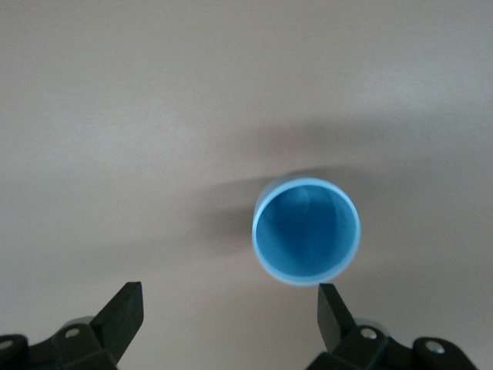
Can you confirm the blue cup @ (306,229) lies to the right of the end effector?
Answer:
Yes
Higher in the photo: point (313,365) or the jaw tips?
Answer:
The jaw tips
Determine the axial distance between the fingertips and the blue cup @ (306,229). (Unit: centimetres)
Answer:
13.9
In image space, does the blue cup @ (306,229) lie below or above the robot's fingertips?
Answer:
Above
